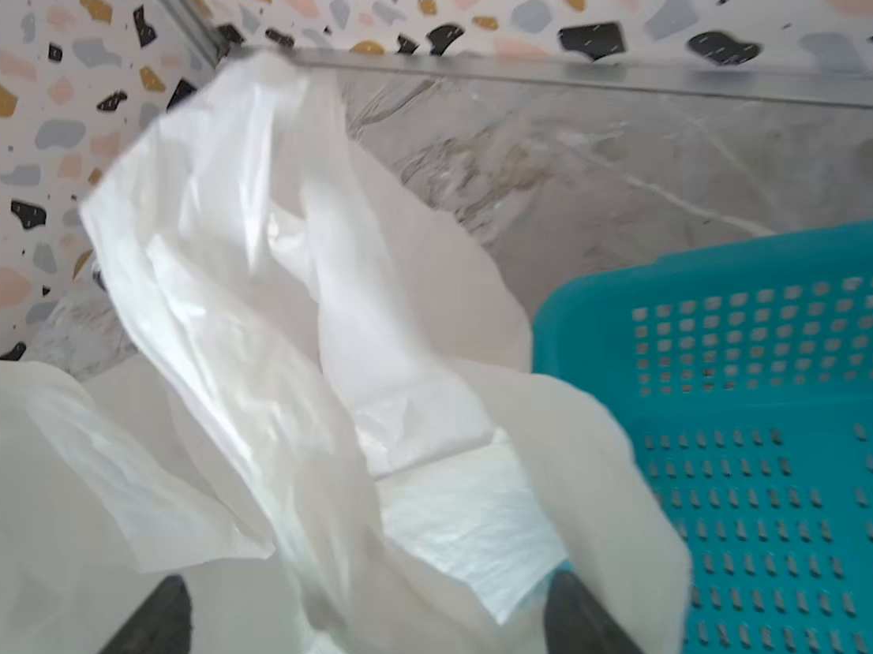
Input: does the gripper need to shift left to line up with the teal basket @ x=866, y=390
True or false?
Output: False.
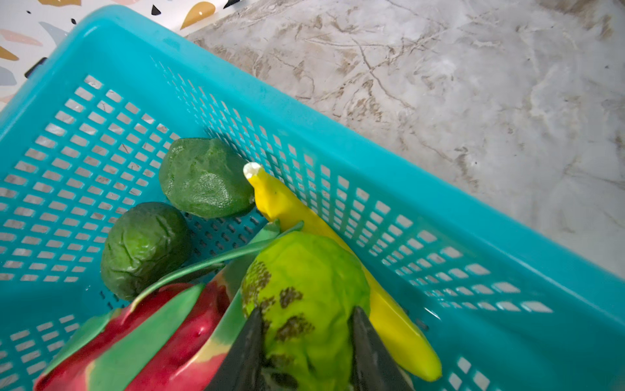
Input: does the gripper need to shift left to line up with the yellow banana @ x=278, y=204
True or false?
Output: True.
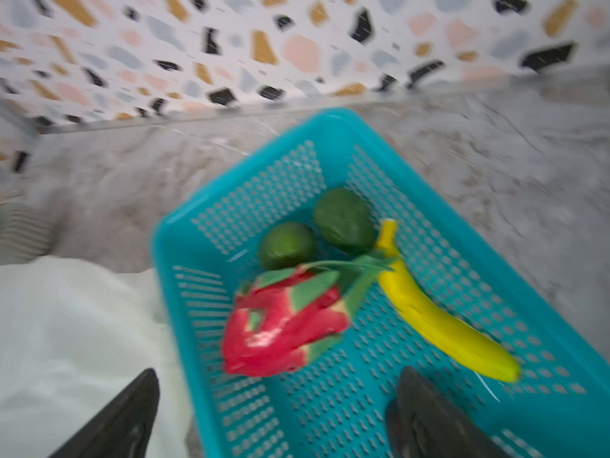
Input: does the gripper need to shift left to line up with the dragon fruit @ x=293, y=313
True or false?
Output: False.
